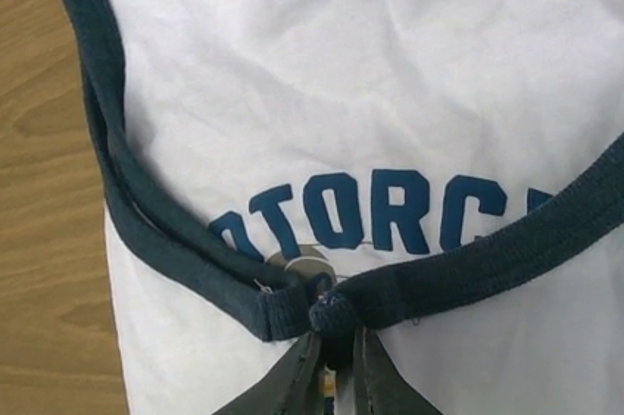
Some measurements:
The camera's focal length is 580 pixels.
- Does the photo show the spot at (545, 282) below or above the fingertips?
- above
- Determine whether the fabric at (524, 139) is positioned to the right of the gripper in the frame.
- yes
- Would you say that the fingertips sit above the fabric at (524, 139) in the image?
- no
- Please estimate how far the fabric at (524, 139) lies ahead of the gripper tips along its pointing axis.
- 2.1 inches
